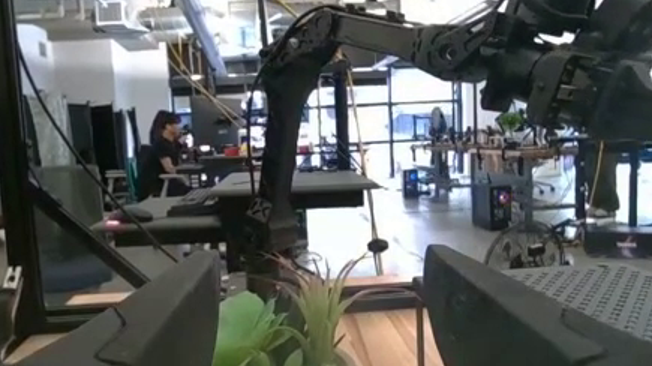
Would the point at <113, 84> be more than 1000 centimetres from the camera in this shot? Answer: No.
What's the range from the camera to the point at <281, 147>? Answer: 70.6 centimetres.
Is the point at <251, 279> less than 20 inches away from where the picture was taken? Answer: No.
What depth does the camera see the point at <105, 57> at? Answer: 510.6 centimetres.
